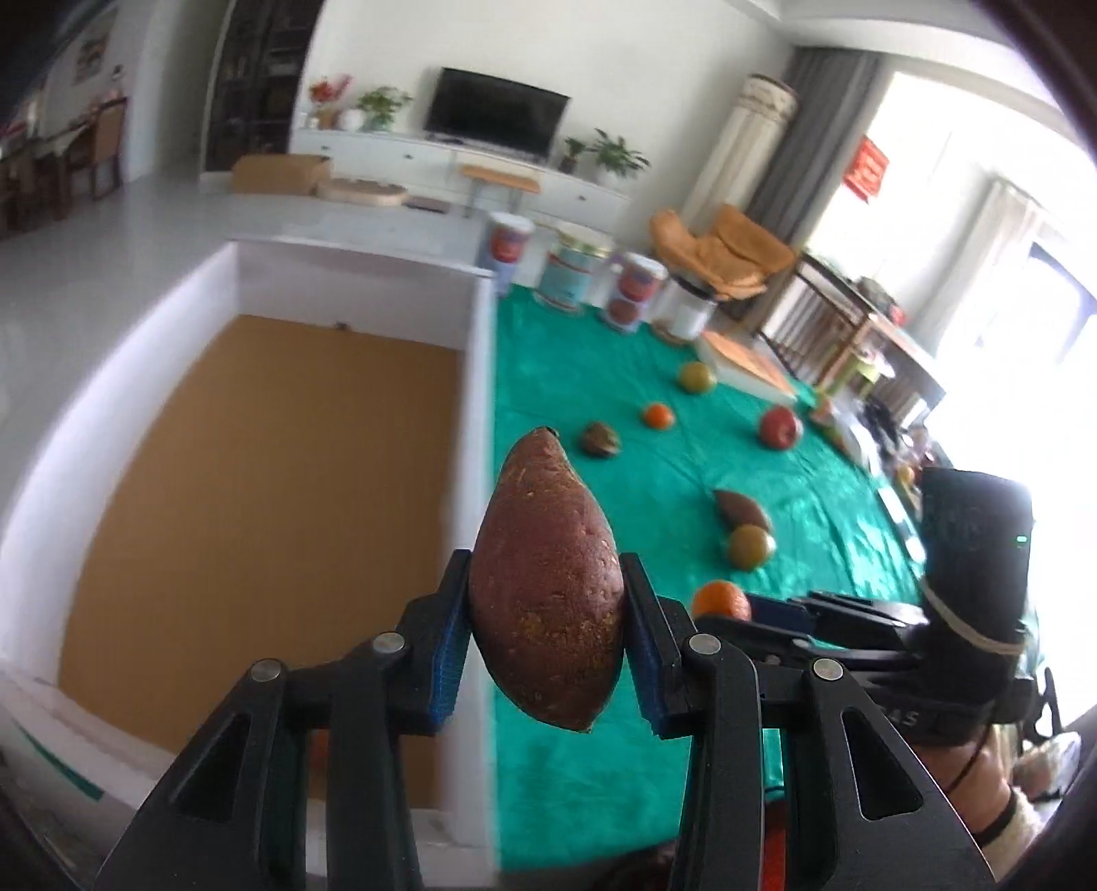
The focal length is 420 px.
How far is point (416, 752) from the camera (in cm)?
19.9
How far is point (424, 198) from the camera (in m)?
2.348
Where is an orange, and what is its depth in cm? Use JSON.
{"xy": [721, 598], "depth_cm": 19.5}
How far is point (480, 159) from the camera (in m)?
2.211
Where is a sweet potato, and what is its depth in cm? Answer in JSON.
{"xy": [546, 586], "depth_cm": 10.2}
